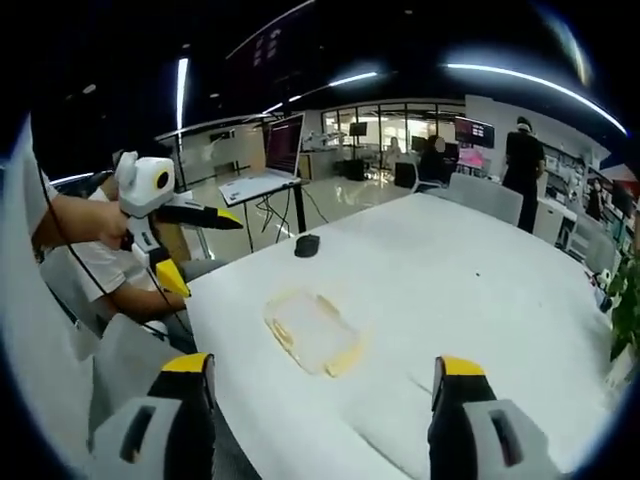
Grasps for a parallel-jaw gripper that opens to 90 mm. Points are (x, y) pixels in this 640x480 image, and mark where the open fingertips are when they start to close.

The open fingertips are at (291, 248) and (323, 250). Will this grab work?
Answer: Yes

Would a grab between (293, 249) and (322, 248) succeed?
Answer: Yes

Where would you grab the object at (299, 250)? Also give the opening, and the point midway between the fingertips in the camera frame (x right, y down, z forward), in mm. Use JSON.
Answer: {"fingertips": [[295, 244], [322, 250]], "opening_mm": 89, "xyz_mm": [-35, -21, 578]}

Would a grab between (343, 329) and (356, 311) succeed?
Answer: No

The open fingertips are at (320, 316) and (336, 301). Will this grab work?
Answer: Yes

